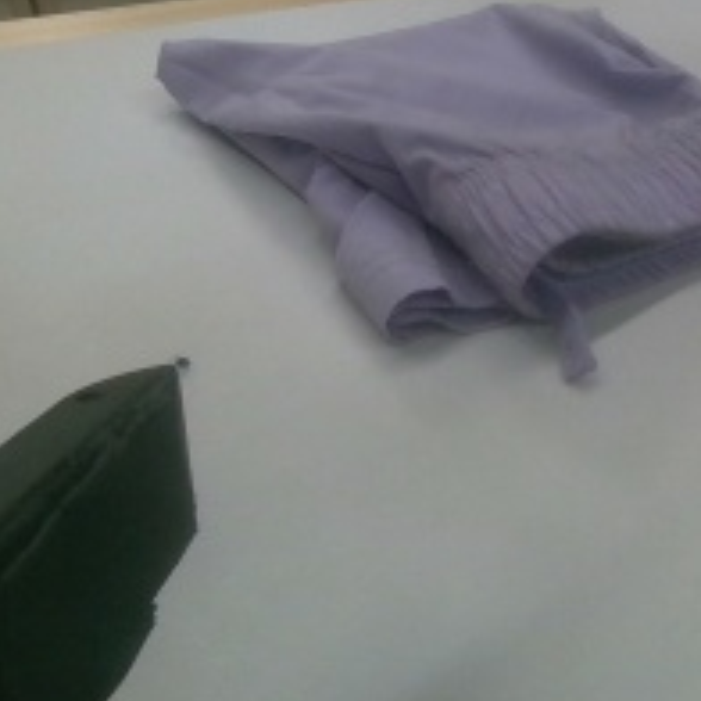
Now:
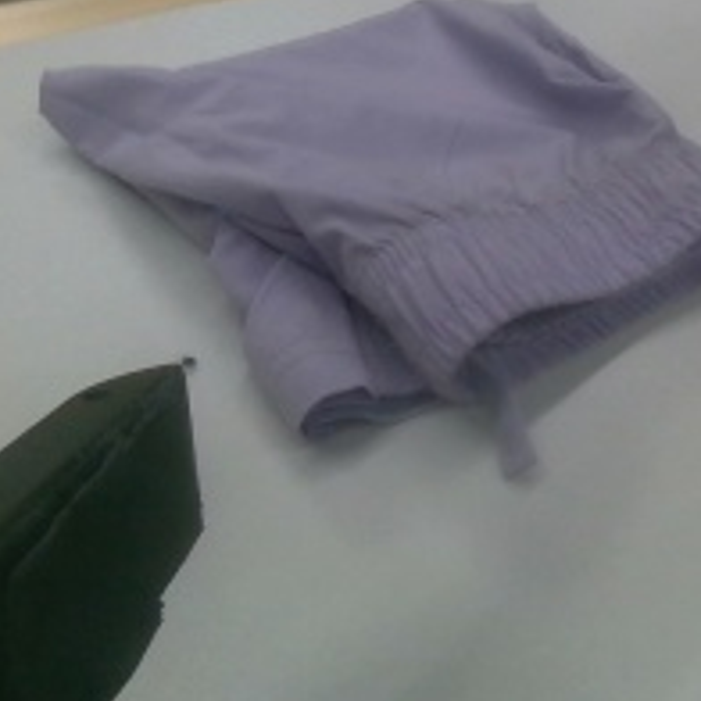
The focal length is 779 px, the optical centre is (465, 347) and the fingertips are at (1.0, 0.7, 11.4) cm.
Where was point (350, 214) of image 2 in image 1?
[439, 146]
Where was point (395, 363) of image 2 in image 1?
[470, 280]
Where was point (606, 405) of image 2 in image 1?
[659, 332]
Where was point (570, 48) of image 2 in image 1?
[628, 44]
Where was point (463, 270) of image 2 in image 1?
[537, 193]
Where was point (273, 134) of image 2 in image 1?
[367, 91]
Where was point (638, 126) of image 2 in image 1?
[691, 106]
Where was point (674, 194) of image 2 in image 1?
out of view
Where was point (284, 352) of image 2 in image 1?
[375, 260]
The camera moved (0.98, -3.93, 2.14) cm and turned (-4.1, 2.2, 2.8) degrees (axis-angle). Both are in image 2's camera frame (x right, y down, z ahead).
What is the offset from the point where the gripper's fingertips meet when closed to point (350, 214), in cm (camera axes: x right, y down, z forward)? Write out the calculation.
In image 1: (439, 146)
Lens distortion: small
With the camera's turn undone = (439, 146) rotated by (4.1, -2.2, -2.8) degrees = (397, 87)
Shift in y = 87 - 214 = -127 px
Pixels from centre = 87 - 347 = -260 px
Depth = (focal length × move down - pixels from centre × move ahead) / shift = (779 × (-3.93) - (-260) × 2.14) / (-127) = (-3061.47 - (-556.4)) / (-127) = -2505.07 / (-127) = 19.7 cm
Right of the camera = (x - centre x) × depth / focal length = (350 - 465) × 19.7 / 779 = -2.9 cm
Down from the camera = (y - centre y) × depth / focal length = (214 - 347) × 19.7 / 779 = -3.4 cm
From the fingertips = (right, down, depth) - fingertips = (-2.9, -3.4, 19.7) - (1.0, 0.7, 11.4) = (-3.9, -4.1, 8.3) cm
Between the fingers? no
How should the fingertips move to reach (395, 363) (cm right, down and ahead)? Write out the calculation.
In image 1: (470, 280)
Lens distortion: small
With the camera's turn undone = (470, 280) rotated by (4.1, -2.2, -2.8) degrees = (435, 224)
Shift in y = 224 - 363 = -139 px
Pixels from centre = 224 - 347 = -123 px
Depth = (focal length × move down - pixels from centre × move ahead) / shift = (779 × (-3.93) - (-123) × 2.14) / (-139) = (-3061.47 - (-263.22)) / (-139) = -2798.25 / (-139) = 20.1 cm
Right of the camera = (x - centre x) × depth / focal length = (395 - 465) × 20.1 / 779 = -1.8 cm
Down from the camera = (y - centre y) × depth / focal length = (363 - 347) × 20.1 / 779 = 0.4 cm
From the fingertips = (right, down, depth) - fingertips = (-1.8, 0.4, 20.1) - (1.0, 0.7, 11.4) = (-2.8, -0.3, 8.7) cm
Between the fingers? no
